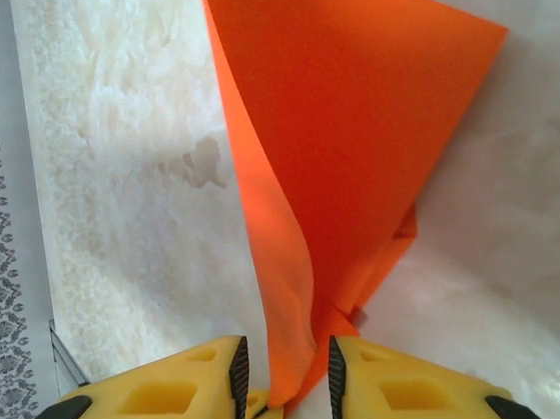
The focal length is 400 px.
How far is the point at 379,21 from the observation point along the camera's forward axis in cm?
11.0

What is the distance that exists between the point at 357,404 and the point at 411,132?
7.6cm

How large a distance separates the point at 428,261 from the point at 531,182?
0.122 ft

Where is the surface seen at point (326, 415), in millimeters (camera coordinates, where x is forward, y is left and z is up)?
(165, -19, -87)

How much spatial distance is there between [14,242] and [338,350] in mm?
708

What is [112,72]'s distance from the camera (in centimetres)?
29.8

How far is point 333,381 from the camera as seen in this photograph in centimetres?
8.5

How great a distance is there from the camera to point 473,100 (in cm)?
10.3

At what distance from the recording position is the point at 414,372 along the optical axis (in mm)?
71

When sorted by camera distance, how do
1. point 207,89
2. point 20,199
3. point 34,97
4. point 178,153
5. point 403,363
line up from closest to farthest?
point 403,363 < point 207,89 < point 178,153 < point 34,97 < point 20,199

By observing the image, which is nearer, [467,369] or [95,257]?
[467,369]

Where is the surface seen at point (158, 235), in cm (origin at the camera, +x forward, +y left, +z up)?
(27.3, 8.3, -1.8)

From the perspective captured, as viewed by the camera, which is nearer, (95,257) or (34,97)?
(95,257)

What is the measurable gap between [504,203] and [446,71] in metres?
0.038

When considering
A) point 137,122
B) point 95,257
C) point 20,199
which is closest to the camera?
point 137,122

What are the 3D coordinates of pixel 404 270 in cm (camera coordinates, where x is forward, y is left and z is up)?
(12.7, -4.0, -2.0)

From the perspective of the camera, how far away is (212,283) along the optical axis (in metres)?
0.224

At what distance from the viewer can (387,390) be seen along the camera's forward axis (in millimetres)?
71

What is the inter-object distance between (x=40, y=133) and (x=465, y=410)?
59.9cm

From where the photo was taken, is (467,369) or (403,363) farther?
(467,369)

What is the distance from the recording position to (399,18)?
0.351ft

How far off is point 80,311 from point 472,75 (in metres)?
0.513

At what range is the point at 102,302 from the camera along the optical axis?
40.7 centimetres
